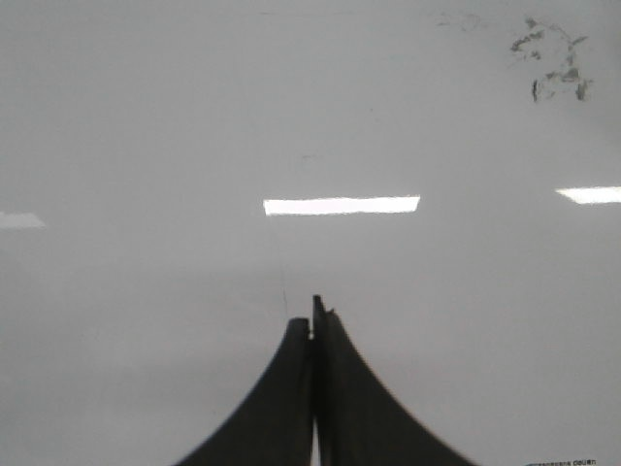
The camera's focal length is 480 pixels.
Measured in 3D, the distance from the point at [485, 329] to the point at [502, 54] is 188 millimetres.
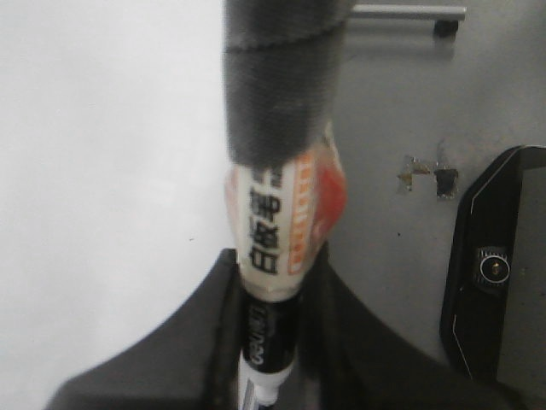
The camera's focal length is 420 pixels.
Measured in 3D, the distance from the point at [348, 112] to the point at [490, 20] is 429 millimetres.
